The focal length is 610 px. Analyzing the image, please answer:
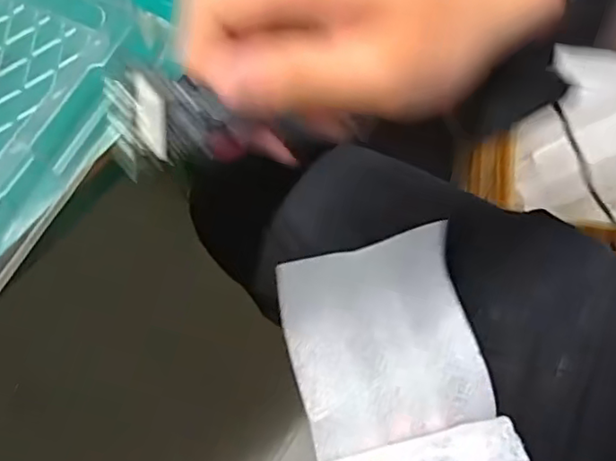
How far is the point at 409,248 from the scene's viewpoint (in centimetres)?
38.4

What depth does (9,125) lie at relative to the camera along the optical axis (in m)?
0.30

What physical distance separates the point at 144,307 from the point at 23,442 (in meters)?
0.33

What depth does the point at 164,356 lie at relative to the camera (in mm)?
1170

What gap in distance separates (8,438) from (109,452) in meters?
0.17

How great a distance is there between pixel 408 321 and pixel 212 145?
20.1 centimetres

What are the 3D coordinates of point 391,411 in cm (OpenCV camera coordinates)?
(5.0, 10.9, 36.2)

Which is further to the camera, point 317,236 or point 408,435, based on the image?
point 317,236

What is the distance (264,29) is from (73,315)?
1.06 m

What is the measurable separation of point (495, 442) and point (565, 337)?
0.385 feet

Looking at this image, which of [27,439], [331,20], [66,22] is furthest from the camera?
[27,439]

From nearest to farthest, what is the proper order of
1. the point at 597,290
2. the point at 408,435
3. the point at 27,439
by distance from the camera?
the point at 408,435 → the point at 597,290 → the point at 27,439

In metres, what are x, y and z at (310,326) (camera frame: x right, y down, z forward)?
(0.001, 0.059, 0.371)

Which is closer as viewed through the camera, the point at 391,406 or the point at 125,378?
the point at 391,406

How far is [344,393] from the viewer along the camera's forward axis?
36.2 centimetres

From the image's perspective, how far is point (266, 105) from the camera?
0.731 ft

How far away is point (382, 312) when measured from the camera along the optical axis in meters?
0.38

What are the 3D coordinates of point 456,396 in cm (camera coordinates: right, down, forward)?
(9.0, 10.1, 36.8)

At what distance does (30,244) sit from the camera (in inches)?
11.06

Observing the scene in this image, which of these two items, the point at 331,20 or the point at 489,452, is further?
the point at 489,452

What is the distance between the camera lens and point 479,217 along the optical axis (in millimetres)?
464

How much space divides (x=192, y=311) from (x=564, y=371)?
2.981ft

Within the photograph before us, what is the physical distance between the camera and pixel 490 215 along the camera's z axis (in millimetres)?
469
